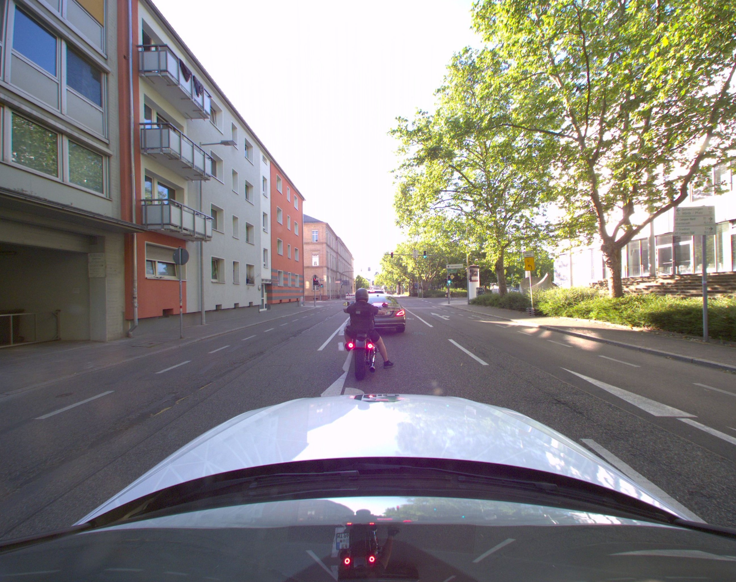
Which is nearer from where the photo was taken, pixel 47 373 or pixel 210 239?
pixel 47 373

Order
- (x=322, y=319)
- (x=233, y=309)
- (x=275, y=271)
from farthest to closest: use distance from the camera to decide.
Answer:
1. (x=275, y=271)
2. (x=233, y=309)
3. (x=322, y=319)

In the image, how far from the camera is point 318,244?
48.7m

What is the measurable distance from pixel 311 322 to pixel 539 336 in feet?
33.2

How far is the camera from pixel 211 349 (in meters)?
8.03

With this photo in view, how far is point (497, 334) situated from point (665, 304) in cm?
518

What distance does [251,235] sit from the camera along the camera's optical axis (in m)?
19.2

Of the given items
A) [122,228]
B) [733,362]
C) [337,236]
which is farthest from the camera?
[337,236]

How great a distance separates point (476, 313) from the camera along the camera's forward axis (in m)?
18.9

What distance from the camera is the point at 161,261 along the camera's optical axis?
11304 mm

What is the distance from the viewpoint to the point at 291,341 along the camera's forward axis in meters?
8.93

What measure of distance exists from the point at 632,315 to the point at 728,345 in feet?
9.60

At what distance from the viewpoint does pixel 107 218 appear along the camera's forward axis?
26.2ft

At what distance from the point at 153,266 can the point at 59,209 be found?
14.6 feet

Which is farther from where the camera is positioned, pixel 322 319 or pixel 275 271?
pixel 275 271

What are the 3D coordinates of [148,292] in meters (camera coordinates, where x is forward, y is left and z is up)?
(10.26, 8.38, -0.11)

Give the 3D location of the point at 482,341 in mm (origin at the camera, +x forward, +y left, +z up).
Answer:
(8243, -3268, -1534)

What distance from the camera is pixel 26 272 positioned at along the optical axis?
908 cm

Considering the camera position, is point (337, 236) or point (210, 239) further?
point (337, 236)

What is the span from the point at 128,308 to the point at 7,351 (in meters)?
2.70

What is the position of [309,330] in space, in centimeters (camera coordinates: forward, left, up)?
(1143, 262, -167)

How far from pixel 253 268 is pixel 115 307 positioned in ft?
33.6

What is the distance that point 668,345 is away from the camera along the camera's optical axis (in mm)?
7029
